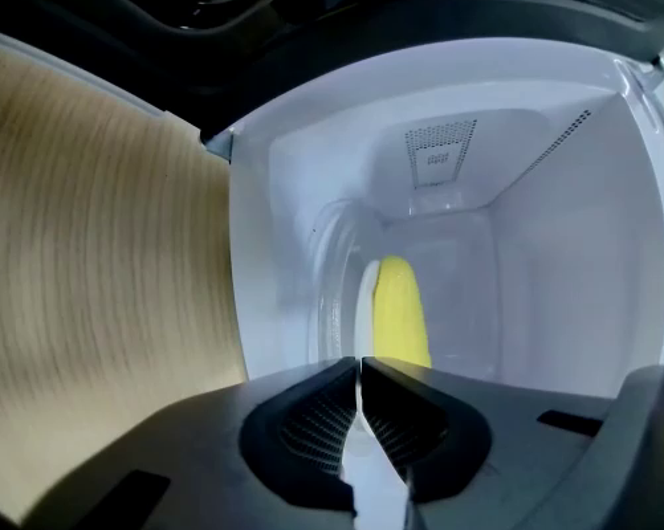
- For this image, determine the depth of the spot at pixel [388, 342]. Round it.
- roughly 13cm
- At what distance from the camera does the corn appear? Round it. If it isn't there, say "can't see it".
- roughly 14cm
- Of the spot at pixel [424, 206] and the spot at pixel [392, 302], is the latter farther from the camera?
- no
